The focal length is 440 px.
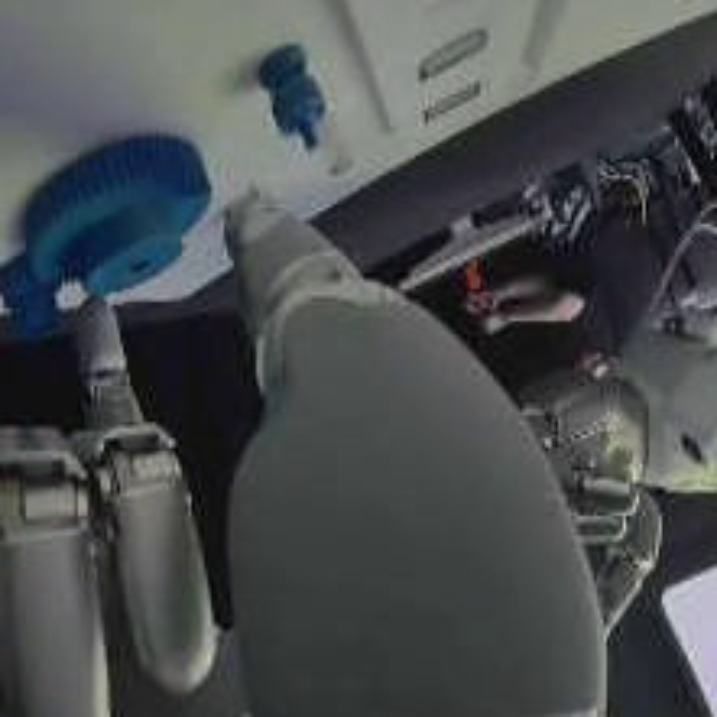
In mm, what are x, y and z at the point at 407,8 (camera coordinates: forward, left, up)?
(96, -16, 68)

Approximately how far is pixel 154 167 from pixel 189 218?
0.03 m

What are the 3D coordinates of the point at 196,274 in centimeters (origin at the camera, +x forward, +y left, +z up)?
(24.6, 9.5, 4.2)

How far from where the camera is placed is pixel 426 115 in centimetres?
16.8

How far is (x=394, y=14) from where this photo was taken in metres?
0.10

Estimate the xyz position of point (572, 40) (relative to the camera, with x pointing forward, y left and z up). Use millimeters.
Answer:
(164, -97, 105)

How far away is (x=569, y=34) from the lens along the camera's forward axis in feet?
0.52

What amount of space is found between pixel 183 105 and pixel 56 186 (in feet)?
0.12

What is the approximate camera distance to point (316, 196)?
22.3 cm

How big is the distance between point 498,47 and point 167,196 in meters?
0.12

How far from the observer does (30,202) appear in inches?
3.68

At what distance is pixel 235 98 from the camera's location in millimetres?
110

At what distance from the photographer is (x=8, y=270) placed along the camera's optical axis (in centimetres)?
11.0

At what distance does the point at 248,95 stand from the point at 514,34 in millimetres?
94

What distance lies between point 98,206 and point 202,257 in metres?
0.13

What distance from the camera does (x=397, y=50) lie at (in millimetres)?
113

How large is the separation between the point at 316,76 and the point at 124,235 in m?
0.07

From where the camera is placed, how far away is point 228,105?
11.2 centimetres
